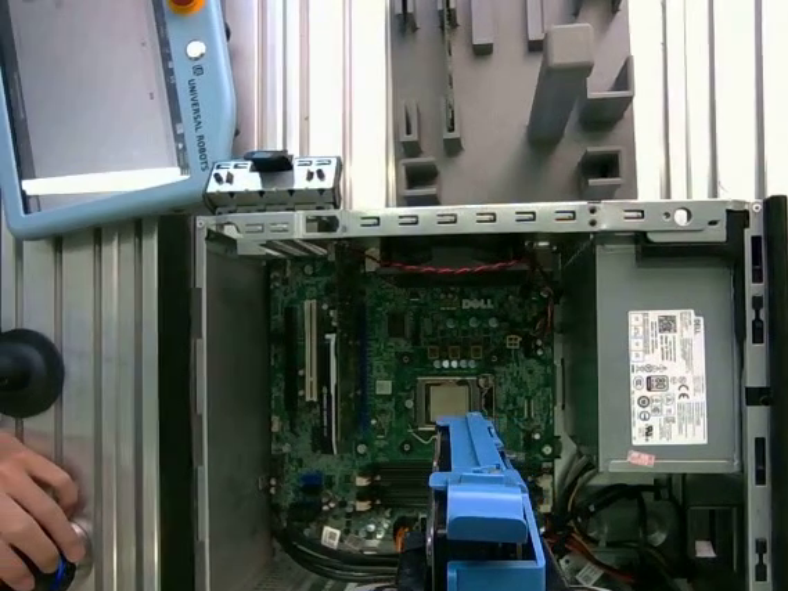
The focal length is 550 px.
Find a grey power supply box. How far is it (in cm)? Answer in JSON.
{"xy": [665, 361], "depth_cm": 31.3}
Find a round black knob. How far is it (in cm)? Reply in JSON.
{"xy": [27, 373], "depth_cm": 49.7}
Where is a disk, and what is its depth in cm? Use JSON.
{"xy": [481, 512], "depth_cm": 11.6}
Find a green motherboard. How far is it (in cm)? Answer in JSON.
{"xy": [417, 389], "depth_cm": 46.0}
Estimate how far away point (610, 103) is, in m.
0.437
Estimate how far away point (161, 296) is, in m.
0.319
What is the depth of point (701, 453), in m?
0.311
